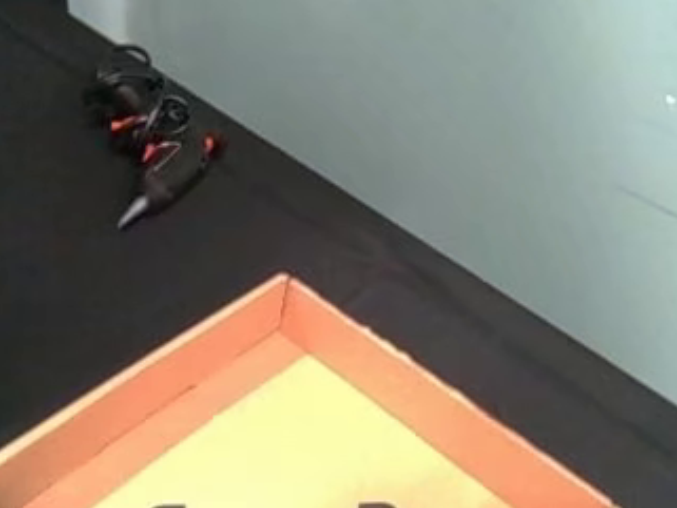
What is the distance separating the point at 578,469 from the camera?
1.473 ft

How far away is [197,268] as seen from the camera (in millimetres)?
507

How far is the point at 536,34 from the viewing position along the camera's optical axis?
0.76 metres

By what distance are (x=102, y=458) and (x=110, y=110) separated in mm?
287

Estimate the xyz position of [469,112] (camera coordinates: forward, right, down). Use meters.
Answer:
(0.836, 0.124, -0.138)

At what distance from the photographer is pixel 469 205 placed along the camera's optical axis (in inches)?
34.71

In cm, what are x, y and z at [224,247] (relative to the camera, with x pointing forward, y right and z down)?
(52.7, -7.3, -0.4)

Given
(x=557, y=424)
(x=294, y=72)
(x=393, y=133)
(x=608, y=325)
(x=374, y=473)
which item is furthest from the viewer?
(x=294, y=72)

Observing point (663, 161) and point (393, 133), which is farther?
point (393, 133)

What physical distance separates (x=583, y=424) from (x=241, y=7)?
0.69 metres

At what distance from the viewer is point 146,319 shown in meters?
0.47

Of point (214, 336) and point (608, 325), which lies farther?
point (608, 325)

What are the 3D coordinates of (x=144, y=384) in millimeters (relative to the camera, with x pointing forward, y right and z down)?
(393, -94, 63)

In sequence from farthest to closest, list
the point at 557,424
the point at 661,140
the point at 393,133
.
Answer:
1. the point at 393,133
2. the point at 661,140
3. the point at 557,424

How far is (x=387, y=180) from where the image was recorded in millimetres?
945

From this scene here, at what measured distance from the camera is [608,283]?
2.668ft

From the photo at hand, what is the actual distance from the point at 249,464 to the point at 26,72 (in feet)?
1.33

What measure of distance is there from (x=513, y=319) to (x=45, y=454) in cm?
29.3

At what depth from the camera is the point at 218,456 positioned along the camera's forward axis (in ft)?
1.32

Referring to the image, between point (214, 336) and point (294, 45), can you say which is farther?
point (294, 45)

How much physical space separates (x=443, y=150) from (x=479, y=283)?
0.35 metres

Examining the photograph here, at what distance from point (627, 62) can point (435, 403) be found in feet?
1.36

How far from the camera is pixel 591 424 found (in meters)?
0.47
